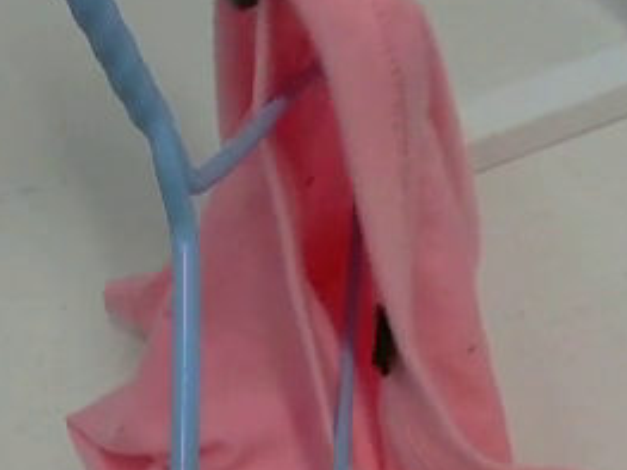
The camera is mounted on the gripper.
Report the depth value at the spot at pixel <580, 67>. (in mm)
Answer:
approximately 473 mm
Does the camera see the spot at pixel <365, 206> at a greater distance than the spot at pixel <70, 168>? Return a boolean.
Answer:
false
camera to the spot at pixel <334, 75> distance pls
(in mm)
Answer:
approximately 191 mm
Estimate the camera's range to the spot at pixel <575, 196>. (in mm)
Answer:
approximately 444 mm
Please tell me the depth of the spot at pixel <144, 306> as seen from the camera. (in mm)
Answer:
approximately 425 mm
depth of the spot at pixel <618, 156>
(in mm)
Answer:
approximately 457 mm
